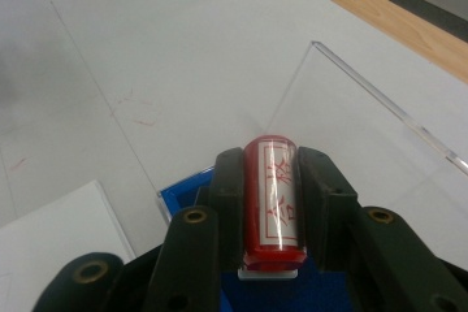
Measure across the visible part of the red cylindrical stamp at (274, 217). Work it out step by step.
True size ≈ 4.2 cm
Edges: (274, 135), (274, 269)
Size in pixels = 269 − 135 = 134 px
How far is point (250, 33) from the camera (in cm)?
32.0
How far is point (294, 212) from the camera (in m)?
0.085
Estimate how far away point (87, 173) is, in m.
0.220
